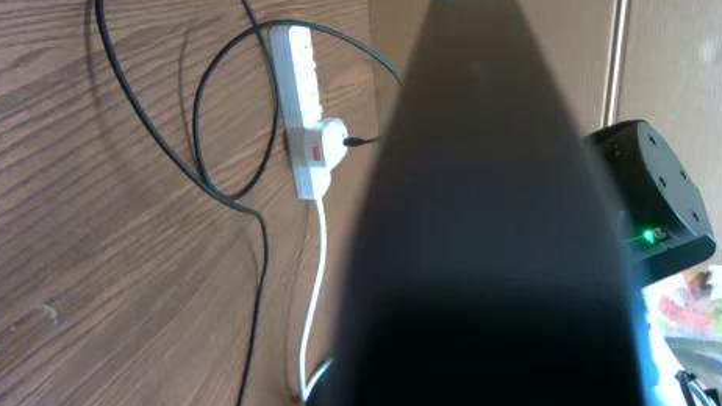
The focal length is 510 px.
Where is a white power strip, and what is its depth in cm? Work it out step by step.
Pixel: (316, 135)
Edge pixels: (295, 26), (327, 189)
Size in pixels = sqrt((327 - 295)**2 + (189 - 26)**2) = 166 px
True size ~ 19.3 cm
Distance from the camera = focal length * true size / size in pixels = 510 * 19.3 / 166 = 59.3 cm
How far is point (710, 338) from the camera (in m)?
1.10
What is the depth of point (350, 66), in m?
0.81
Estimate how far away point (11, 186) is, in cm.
26.0
